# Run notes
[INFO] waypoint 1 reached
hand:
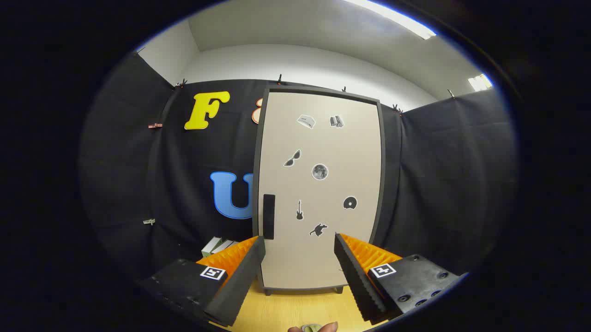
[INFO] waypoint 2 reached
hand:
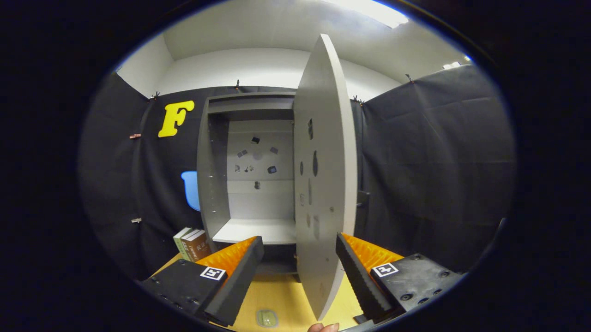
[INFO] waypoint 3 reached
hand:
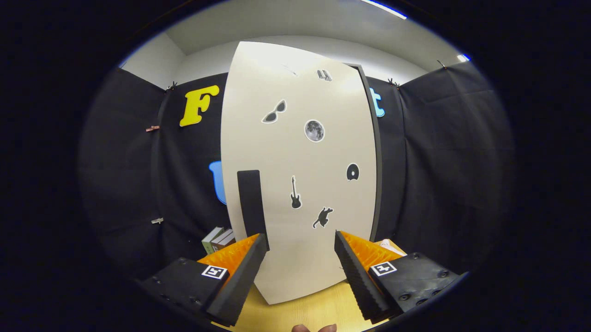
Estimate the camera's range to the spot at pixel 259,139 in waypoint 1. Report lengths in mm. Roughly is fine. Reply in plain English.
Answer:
Seen from the camera, the spot at pixel 259,139 in waypoint 1 lies at a depth of 369 millimeters.
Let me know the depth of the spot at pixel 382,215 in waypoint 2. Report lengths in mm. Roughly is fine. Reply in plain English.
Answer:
In camera coordinates, the spot at pixel 382,215 in waypoint 2 has a depth of 954 millimeters.
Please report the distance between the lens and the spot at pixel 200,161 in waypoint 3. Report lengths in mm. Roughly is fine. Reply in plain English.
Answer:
The distance between the lens and the spot at pixel 200,161 in waypoint 3 is 739 millimeters.
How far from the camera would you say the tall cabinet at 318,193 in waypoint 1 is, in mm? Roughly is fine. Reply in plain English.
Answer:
The picture puts the tall cabinet at 318,193 in waypoint 1 at a depth of 374 millimeters.
